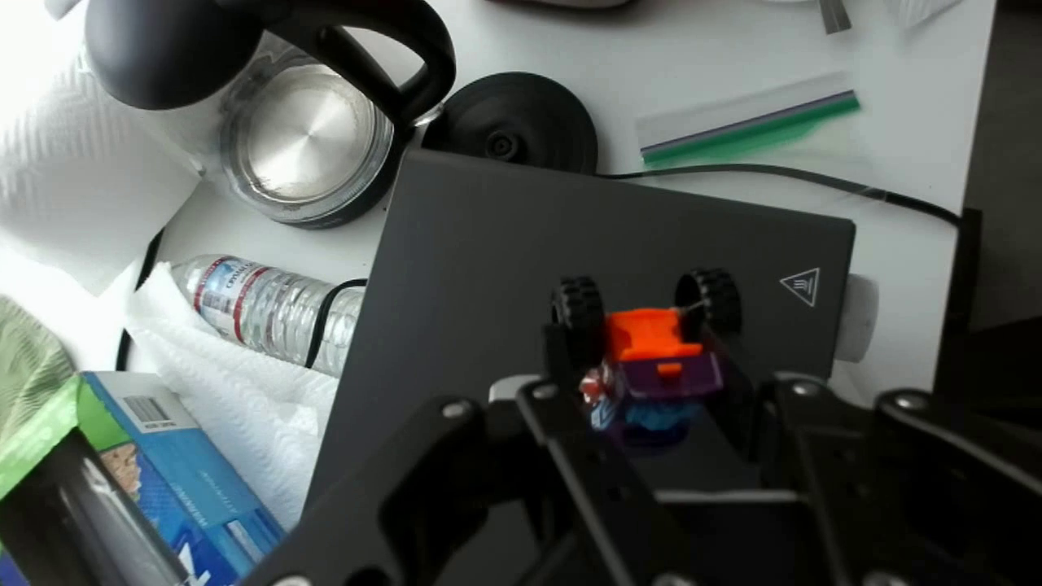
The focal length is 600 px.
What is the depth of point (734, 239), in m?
0.254
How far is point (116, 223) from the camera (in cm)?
49.3
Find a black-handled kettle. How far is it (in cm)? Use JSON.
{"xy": [168, 47], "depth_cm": 33.5}
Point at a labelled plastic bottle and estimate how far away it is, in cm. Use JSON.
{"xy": [255, 299], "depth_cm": 45.4}
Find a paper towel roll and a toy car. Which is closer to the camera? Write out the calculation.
Paper towel roll: at (99, 180), depth: about 46.8 cm
Toy car: at (641, 356), depth: about 15.4 cm
Depths: 15.4 < 46.8
Closer: toy car
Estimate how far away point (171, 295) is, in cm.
47.1
